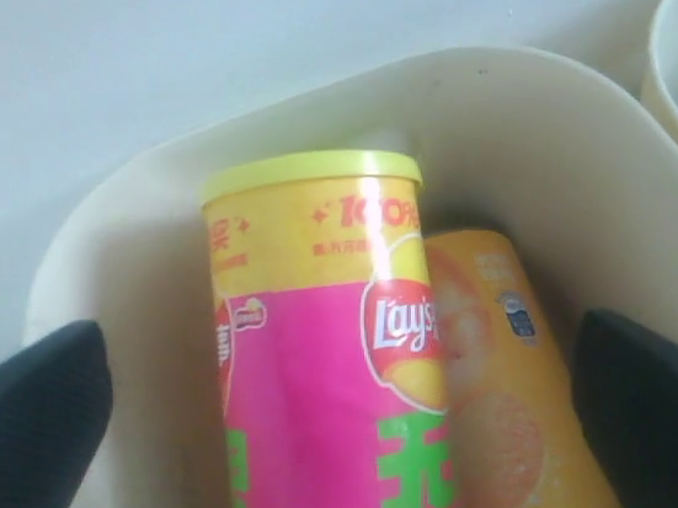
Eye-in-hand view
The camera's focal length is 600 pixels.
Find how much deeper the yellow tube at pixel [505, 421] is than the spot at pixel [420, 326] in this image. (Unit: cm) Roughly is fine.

About 3 centimetres further away.

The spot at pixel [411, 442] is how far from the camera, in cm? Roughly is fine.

I'd estimate 16 centimetres.

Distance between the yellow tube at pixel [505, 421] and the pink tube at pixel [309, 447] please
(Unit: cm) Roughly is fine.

About 8 centimetres, straight-line.

